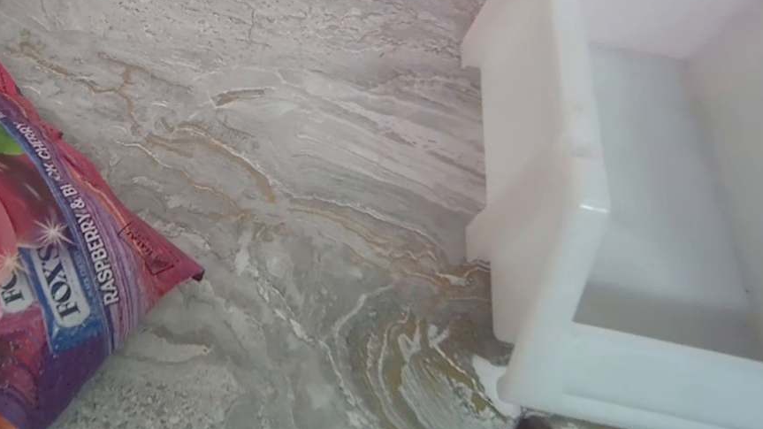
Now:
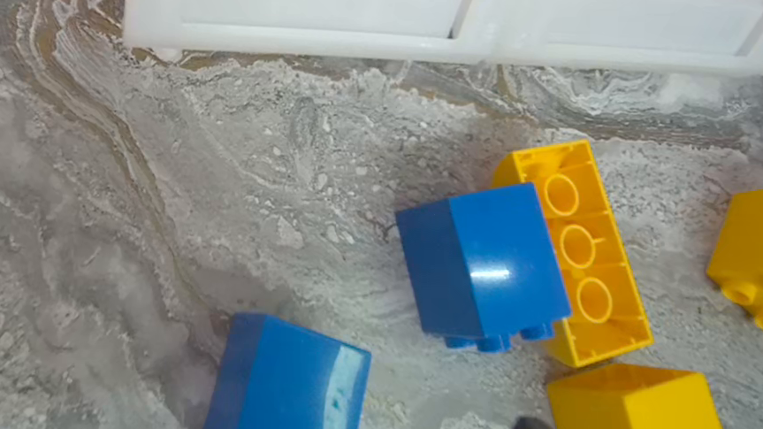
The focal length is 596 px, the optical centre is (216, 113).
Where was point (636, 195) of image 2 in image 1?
out of view
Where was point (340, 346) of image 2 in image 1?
out of view
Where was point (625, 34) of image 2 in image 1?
out of view
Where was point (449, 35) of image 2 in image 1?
out of view
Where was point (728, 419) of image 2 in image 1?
out of view
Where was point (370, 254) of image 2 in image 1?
out of view
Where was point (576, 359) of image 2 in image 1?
out of view
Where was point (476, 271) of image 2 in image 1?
out of view
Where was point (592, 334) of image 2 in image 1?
out of view
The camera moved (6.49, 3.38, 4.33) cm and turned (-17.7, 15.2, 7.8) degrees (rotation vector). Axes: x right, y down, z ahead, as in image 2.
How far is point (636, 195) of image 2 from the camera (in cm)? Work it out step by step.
In image 1: out of view, so can't triangulate
Depth by eye ≈ 23.3 cm
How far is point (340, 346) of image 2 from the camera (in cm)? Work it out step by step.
In image 1: out of view, so can't triangulate
Depth by eye ≈ 16.0 cm
